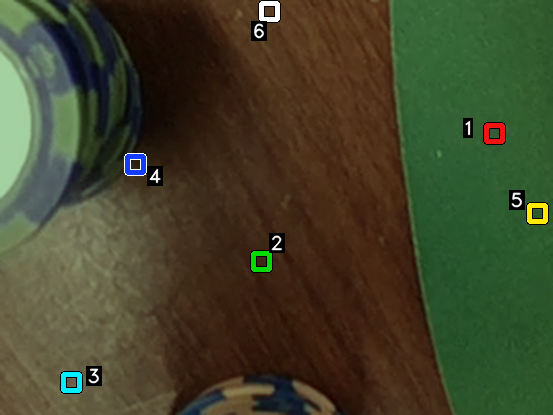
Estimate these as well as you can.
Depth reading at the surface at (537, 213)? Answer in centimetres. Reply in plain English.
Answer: That's 13.2 cm.
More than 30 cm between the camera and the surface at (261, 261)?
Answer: no
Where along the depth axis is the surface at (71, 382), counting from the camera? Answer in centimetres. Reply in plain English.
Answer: That's 14.1 cm.
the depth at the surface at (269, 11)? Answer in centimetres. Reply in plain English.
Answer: 12.9 cm, roughly.
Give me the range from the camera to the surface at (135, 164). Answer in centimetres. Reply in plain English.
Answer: About 13.4 cm.
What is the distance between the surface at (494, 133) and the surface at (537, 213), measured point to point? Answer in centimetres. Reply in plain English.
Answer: Somewhere around 1.8 cm.
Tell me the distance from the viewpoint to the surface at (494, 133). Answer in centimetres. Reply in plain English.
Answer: Close to 13.0 cm.
